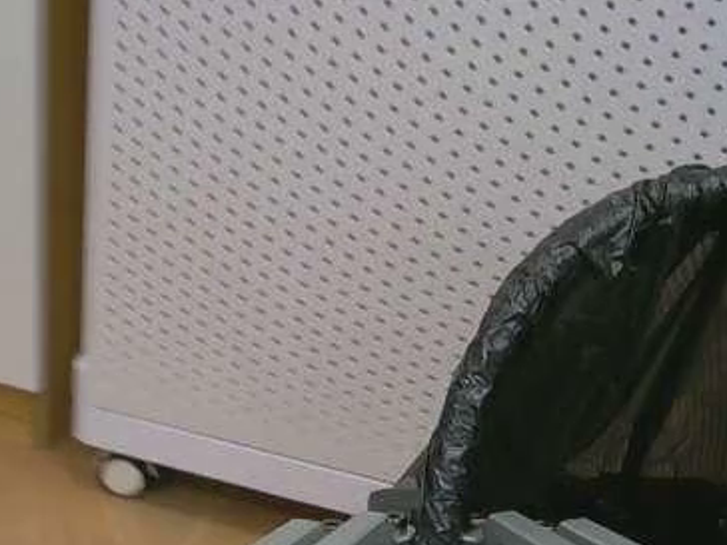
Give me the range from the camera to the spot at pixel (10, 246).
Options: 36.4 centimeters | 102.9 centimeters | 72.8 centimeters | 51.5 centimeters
72.8 centimeters
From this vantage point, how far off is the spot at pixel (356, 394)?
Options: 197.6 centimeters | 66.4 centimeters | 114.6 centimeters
66.4 centimeters
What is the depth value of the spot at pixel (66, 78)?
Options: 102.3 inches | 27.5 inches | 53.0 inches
27.5 inches
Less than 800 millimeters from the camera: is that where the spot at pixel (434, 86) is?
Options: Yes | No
Yes
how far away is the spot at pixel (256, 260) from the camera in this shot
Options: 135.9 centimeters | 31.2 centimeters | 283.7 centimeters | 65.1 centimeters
65.1 centimeters
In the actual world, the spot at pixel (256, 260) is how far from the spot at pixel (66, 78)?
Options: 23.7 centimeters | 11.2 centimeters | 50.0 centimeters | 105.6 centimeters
23.7 centimeters
